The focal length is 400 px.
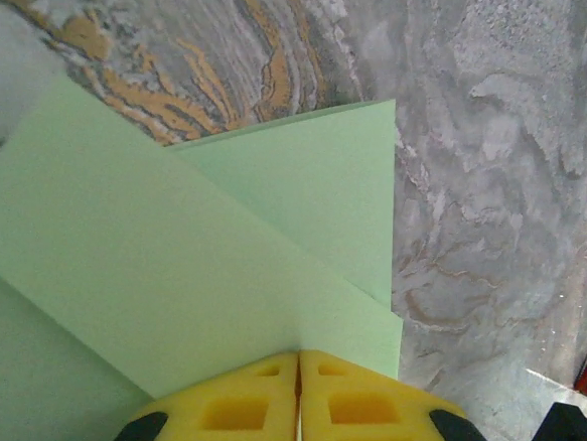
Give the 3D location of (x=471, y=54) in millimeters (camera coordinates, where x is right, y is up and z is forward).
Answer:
(49, 45, 107)

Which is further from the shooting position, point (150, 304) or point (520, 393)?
point (520, 393)

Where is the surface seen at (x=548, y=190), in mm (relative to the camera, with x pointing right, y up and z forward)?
(109, 13, 169)

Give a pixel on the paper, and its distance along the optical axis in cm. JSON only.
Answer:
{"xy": [164, 273], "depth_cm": 6.2}

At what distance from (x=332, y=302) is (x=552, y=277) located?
0.548 feet

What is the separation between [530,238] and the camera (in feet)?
0.557

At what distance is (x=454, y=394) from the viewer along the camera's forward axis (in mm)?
161

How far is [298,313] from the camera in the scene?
0.282 ft

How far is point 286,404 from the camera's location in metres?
0.066

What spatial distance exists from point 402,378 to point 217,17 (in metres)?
0.117

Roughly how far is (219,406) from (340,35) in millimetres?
73

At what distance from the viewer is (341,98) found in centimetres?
8.2

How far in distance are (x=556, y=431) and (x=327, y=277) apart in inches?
4.97

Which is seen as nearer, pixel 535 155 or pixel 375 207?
pixel 375 207

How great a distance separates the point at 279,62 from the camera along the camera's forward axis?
70 mm

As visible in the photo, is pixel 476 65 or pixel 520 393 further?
pixel 520 393

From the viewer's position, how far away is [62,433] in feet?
0.199

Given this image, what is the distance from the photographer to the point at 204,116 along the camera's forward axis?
0.210 feet
